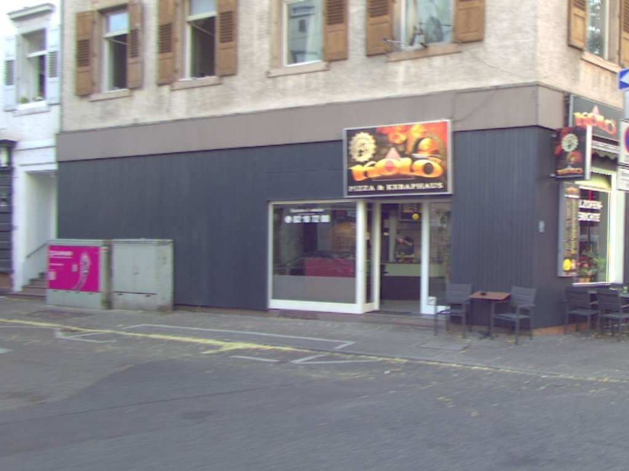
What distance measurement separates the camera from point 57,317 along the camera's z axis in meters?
13.8

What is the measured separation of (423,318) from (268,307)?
356 cm

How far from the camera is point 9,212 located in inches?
725

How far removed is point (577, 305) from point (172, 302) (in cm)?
906

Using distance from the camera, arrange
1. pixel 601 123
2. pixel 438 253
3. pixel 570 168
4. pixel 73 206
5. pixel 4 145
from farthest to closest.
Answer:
pixel 4 145
pixel 73 206
pixel 438 253
pixel 601 123
pixel 570 168

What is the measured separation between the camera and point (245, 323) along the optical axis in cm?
1231

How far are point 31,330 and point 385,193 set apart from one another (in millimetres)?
7040

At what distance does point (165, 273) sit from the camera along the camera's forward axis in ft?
47.6

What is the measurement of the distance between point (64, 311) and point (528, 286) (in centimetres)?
1047

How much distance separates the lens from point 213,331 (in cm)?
1151

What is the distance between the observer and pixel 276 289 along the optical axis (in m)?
13.3

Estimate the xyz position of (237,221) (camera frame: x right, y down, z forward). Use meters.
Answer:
(-1.66, -0.28, 13.73)

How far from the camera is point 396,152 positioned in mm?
11447

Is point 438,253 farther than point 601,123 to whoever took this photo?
Yes

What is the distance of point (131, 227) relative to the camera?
15590 millimetres

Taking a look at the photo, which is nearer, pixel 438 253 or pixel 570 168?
pixel 570 168

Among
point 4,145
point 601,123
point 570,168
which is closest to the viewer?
point 570,168

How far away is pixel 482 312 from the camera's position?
35.1 ft

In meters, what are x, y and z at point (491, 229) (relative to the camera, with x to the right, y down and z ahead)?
(3.17, -0.11, 10.64)

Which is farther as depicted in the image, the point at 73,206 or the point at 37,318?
the point at 73,206

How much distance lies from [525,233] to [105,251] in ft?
32.8

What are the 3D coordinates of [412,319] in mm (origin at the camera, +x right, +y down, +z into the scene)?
(1888, 1554, 11498)

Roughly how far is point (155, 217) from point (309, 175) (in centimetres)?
446
